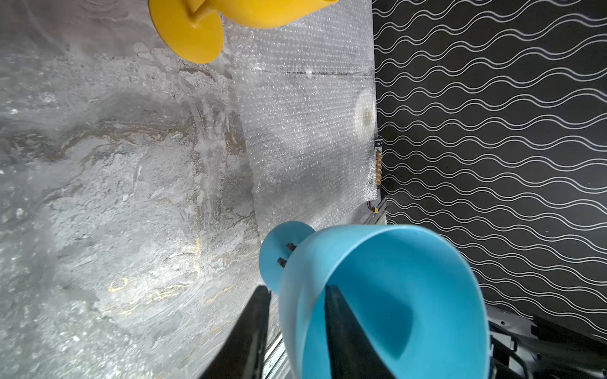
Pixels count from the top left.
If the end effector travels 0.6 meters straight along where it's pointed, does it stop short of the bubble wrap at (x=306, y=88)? no
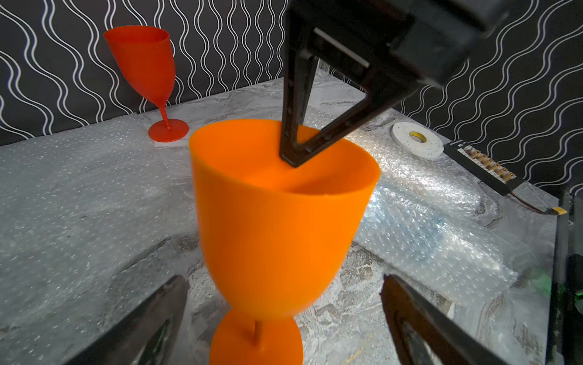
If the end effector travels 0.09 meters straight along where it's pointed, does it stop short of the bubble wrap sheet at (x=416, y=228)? yes
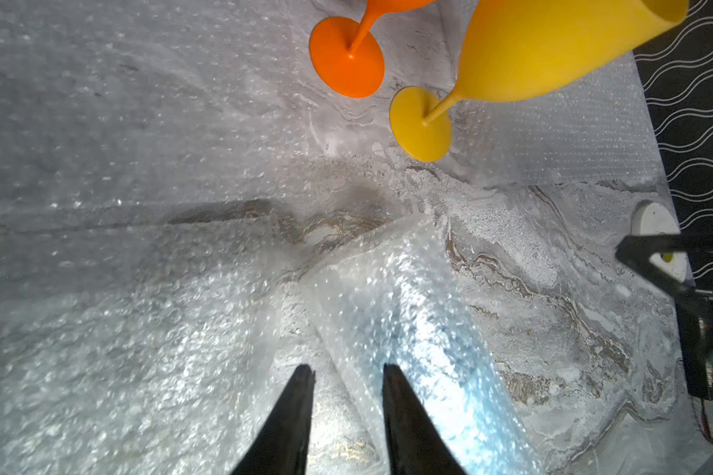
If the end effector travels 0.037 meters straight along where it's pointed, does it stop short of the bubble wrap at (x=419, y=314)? yes
